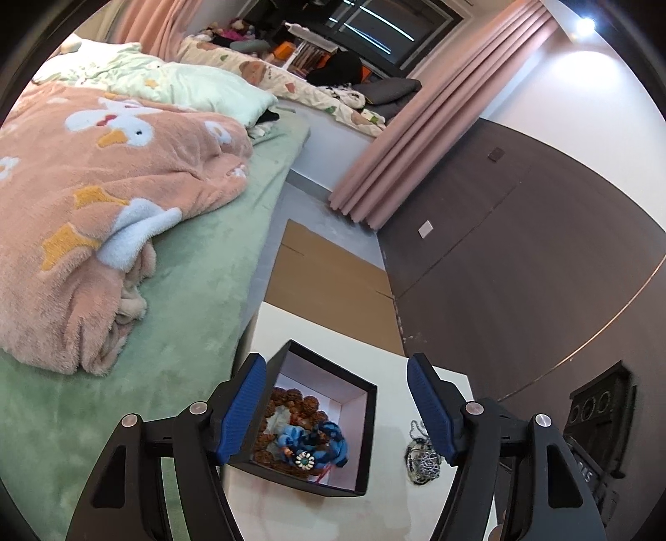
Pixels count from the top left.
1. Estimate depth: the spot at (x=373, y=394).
approximately 23.2 cm
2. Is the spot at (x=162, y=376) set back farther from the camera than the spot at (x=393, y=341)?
no
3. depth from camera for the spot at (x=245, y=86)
approximately 57.2 cm
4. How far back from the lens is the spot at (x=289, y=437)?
approximately 18.2 cm
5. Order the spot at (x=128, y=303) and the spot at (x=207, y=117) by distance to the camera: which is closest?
the spot at (x=128, y=303)
